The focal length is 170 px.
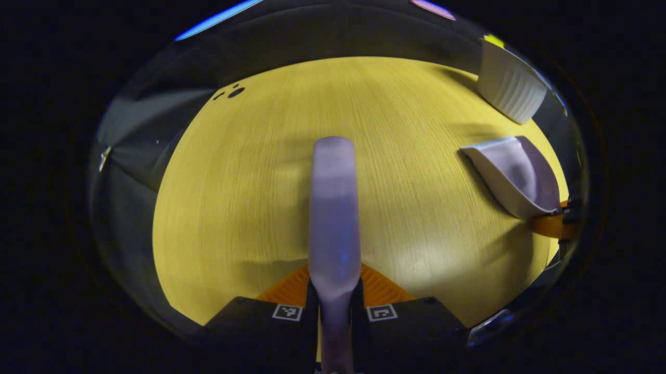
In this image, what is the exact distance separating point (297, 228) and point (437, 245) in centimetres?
14.3

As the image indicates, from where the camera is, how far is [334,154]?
13.9 centimetres

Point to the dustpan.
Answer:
(515,174)

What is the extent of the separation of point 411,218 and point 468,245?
0.081 m

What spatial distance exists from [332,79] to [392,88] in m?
0.125

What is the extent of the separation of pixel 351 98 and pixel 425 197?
206 mm

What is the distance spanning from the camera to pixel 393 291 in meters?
0.086

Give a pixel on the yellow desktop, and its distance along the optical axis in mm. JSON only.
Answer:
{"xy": [250, 198], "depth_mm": 181}

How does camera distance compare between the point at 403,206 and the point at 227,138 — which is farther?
the point at 227,138

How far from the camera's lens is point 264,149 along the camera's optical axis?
209 mm

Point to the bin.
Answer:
(509, 88)

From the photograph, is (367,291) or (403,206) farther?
(403,206)

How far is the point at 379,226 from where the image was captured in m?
0.151

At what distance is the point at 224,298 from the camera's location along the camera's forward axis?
130mm

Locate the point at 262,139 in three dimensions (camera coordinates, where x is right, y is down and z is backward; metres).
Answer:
(-0.104, -0.085, -0.219)

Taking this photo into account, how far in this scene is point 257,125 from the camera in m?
0.236

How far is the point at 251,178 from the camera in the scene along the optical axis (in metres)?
0.193

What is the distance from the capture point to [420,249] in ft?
0.444

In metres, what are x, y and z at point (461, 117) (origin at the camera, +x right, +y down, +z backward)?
(0.222, -0.143, -0.195)

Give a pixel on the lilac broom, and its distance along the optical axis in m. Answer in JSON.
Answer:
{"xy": [334, 207], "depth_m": 0.118}
